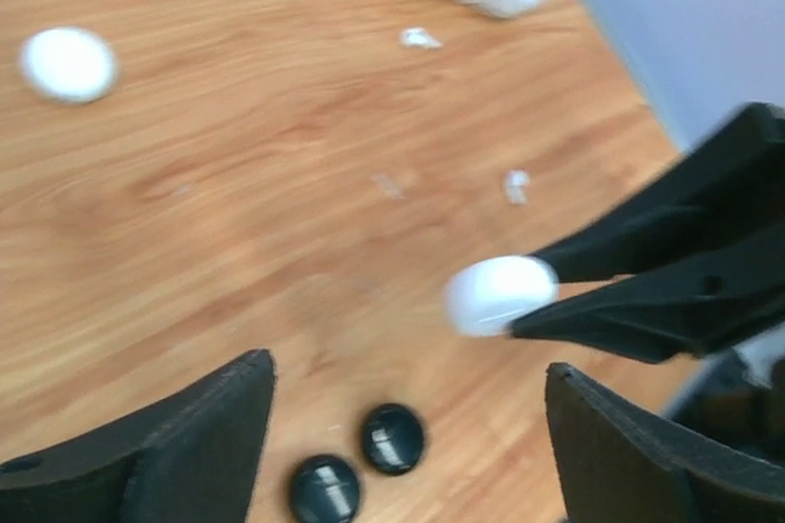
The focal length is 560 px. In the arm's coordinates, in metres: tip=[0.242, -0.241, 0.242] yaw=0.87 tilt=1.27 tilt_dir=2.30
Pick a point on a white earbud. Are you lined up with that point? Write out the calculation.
White earbud: pixel (499, 289)
Going straight down, the gripper lands at: (254, 450)
Gap right in the picture ≈ 0.063 m
Gap up in the picture ≈ 0.053 m
Picture right, in the arm's axes = (cos(yaw), sin(yaw)) = (cos(0.87), sin(0.87)) = (0.645, 0.764)
Picture up, in the arm's axes = (-sin(yaw), cos(yaw)) = (-0.764, 0.645)
Move = gap right × picture right + gap up × picture up = 0.063 × (0.645, 0.764) + 0.053 × (-0.764, 0.645) = (0.000, 0.082) m
Target = tip + move = (0.242, -0.241) + (0.000, 0.082) = (0.242, -0.159) m
Distance to move = √(0.000² + 0.082²) = 0.082 m
Lined up (within 0.02 m)? 0.082 ≥ 0.02, so no
